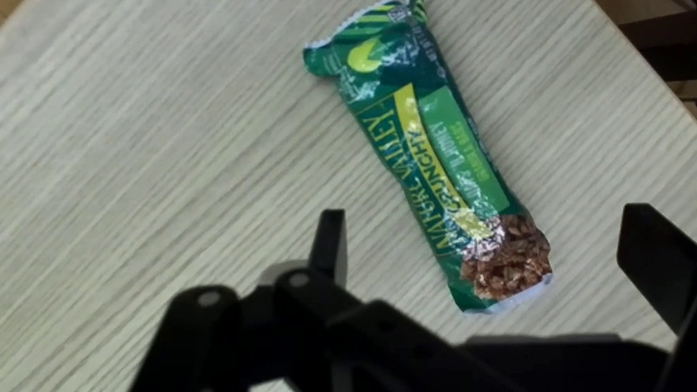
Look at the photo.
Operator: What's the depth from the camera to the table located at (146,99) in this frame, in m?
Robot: 0.209
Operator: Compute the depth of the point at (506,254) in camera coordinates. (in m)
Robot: 0.198
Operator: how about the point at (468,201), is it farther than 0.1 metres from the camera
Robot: yep
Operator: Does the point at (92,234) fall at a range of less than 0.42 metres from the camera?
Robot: yep
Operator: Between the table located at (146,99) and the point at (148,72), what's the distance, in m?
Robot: 0.011
